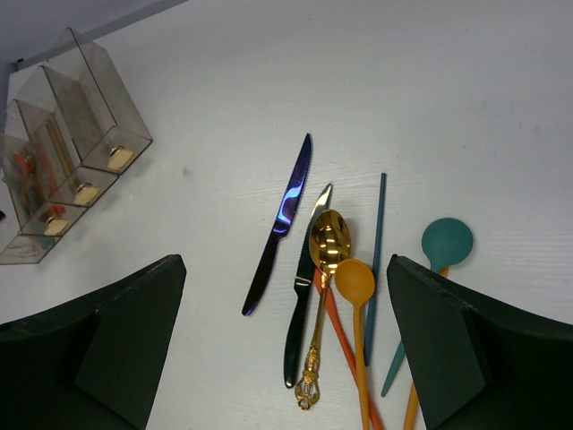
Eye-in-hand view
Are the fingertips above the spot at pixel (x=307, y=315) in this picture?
yes
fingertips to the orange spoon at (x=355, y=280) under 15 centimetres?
no
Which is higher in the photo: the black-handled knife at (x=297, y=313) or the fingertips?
the fingertips
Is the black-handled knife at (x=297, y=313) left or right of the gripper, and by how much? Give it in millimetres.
right by 14 millimetres
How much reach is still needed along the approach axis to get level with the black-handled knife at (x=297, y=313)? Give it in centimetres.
8.1 centimetres
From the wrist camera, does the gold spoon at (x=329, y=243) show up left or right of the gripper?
right
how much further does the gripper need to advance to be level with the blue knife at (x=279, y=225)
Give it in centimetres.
16.5 centimetres
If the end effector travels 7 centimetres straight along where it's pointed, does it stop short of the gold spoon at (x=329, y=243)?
yes
